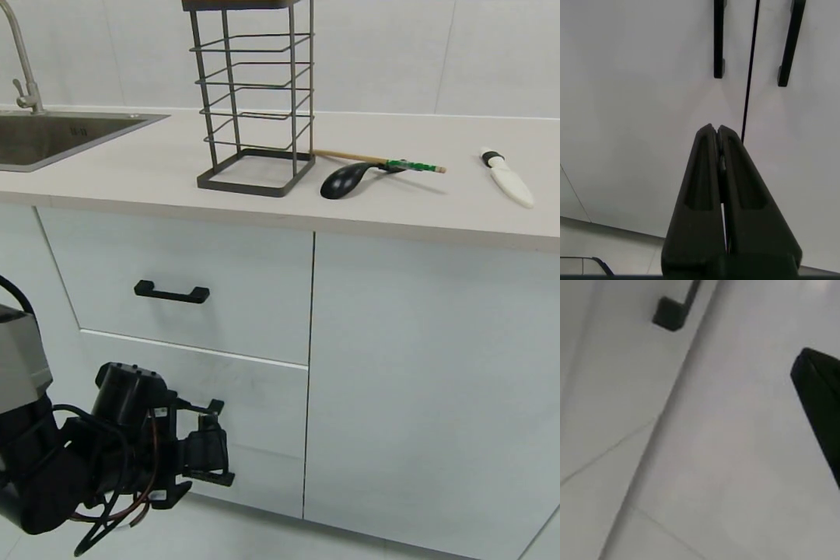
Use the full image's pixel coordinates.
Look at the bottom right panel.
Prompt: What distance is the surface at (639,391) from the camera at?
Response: around 36.9 cm

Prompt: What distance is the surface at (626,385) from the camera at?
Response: around 33.6 cm

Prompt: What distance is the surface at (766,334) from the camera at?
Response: around 54.1 cm

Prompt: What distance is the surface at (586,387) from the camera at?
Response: around 28.4 cm

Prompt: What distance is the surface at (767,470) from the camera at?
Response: around 59.8 cm

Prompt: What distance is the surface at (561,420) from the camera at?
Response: around 28.1 cm

